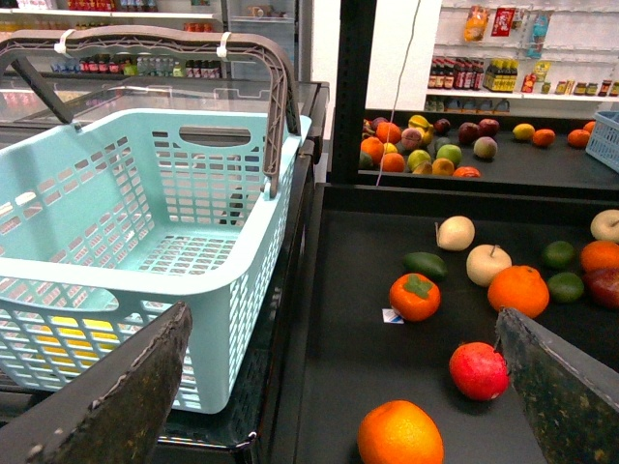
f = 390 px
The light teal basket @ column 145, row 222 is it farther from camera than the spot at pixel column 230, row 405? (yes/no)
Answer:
Yes.
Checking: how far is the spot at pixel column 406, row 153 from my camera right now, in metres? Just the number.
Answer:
1.416
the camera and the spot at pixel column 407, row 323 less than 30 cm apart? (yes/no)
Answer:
No.
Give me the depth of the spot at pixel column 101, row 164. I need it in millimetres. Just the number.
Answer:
487
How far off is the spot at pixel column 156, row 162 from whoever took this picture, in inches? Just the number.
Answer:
22.6
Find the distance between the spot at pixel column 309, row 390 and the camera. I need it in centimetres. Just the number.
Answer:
55.4
